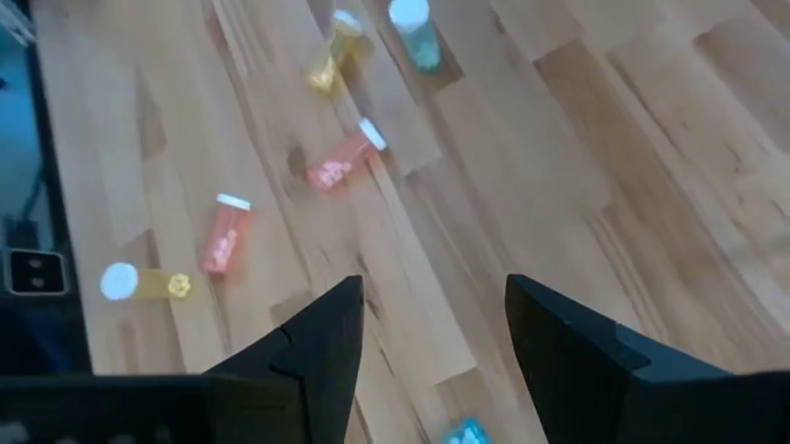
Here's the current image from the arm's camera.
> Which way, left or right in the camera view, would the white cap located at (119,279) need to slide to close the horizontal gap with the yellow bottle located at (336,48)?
right
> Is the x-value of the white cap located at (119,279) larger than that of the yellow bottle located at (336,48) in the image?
no
